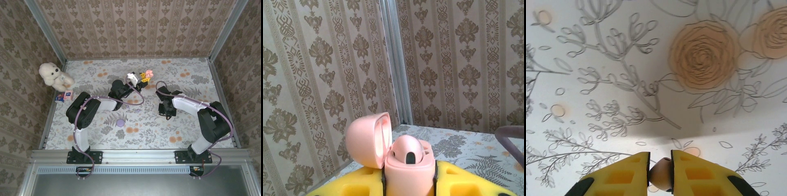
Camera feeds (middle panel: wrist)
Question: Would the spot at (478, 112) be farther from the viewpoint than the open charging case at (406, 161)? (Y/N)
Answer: Y

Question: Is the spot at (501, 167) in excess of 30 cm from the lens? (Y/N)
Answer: Y

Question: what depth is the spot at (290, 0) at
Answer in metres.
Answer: 0.438

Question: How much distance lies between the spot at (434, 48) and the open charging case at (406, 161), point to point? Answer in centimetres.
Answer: 61.8

